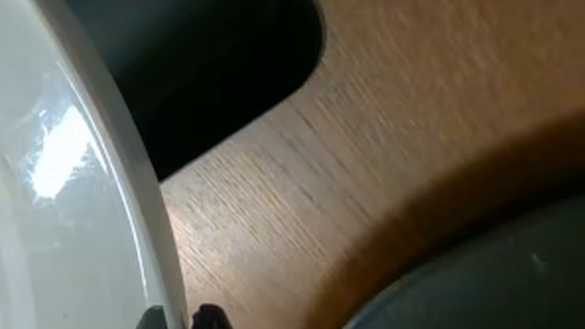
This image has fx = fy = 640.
point column 448, row 251 depth (cm): 31
real distance point column 337, row 101 to point column 438, row 123 (cm): 4
point column 186, row 196 camera distance (cm): 28
point column 422, row 138-to-point column 357, row 304 depth gap (cm): 6
point column 438, row 123 z distance from camera (cm): 27
more distant: point column 284, row 320 or point column 337, row 101: point column 284, row 320
